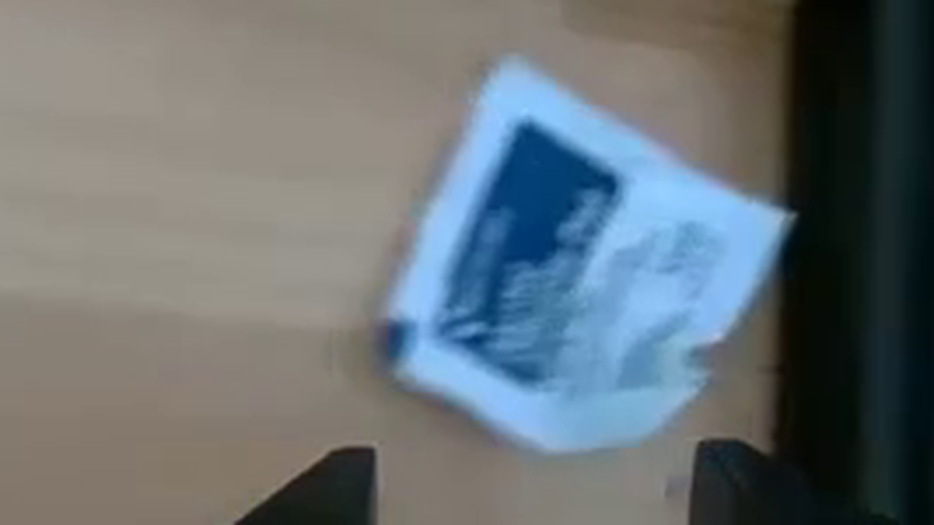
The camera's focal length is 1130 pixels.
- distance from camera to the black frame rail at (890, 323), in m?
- Depth: 0.161 metres.
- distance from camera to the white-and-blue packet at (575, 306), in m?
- Depth: 0.157 metres.
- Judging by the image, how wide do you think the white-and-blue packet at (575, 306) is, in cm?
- I'd say 4.7 centimetres.
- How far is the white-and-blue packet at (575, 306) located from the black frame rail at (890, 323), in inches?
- About 1.8 inches.
